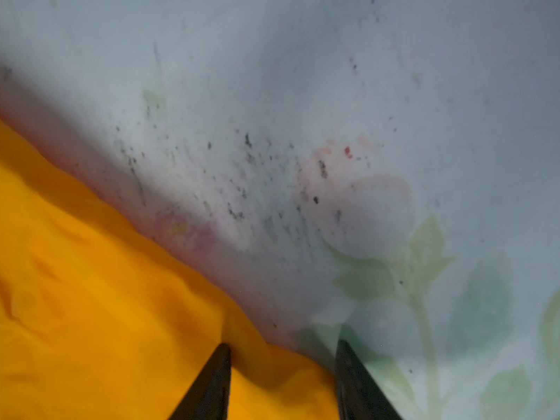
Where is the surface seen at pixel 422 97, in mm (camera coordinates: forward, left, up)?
(72, -42, 31)

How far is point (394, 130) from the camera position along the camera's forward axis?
2.94 inches

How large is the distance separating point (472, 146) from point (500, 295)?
0.156ft

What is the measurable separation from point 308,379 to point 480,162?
0.298 ft

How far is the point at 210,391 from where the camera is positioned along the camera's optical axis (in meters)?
0.065

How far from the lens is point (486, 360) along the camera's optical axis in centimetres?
8.3

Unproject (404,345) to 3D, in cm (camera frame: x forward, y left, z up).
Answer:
(8.7, -4.6, -4.7)

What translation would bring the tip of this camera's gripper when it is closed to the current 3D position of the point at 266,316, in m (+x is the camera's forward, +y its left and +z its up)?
(0.001, 0.003, 0.013)

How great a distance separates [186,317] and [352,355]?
63mm

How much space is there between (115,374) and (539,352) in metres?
0.168

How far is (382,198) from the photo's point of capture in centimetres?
7.9

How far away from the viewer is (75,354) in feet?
0.352

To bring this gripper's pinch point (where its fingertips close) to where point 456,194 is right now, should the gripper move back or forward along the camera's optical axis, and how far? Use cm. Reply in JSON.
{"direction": "back", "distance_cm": 1.8}

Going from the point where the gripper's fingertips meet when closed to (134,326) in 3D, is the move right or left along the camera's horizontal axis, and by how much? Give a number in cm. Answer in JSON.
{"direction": "left", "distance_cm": 5.8}

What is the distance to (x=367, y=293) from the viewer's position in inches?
3.36

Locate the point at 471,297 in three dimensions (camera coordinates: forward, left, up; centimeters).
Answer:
(8.0, -6.5, -2.8)

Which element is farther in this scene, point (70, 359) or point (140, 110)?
point (70, 359)

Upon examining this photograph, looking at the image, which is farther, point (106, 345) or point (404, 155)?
point (106, 345)

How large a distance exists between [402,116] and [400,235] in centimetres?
3.5

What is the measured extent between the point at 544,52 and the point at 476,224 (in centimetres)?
4.6

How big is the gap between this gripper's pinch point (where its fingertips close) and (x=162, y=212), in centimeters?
6.9

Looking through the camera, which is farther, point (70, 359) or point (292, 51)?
point (70, 359)

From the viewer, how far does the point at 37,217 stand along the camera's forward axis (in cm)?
8.9

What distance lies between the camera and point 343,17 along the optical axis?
0.071 metres

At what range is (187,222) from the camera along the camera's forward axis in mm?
92
